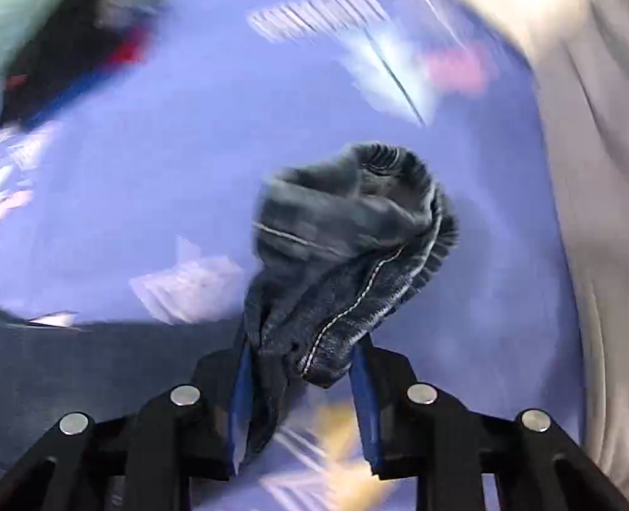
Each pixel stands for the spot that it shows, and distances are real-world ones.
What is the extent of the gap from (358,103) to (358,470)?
13.27 inches

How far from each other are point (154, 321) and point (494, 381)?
244mm

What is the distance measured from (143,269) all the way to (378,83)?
31.1cm

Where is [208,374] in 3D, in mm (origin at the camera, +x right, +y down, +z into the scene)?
(-25, 28, 85)

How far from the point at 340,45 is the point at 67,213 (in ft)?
1.283

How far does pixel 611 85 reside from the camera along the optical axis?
0.216 m

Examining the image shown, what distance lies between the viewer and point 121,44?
17.46 inches

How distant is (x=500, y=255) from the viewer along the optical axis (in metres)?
0.253

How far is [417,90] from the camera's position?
0.373 meters

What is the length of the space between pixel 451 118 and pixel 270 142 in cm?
18.2

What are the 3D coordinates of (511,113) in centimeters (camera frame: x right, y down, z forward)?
(20.0, -13.9, 33.1)

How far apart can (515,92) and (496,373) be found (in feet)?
0.991

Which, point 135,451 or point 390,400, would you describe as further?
point 390,400

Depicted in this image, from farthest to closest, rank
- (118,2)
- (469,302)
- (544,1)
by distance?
(118,2) → (544,1) → (469,302)

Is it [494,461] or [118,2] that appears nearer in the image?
[494,461]

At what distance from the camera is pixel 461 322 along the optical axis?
23.1 cm

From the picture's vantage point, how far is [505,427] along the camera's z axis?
7.0cm

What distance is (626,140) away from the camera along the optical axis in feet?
0.687

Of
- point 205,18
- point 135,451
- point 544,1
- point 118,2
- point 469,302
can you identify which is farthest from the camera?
point 205,18

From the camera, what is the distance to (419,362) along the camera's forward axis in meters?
0.222

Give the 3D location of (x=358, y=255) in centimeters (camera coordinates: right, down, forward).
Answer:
(1.0, 0.0, 9.0)

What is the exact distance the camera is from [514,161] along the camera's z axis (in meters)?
0.298

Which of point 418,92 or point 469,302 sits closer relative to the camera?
point 469,302
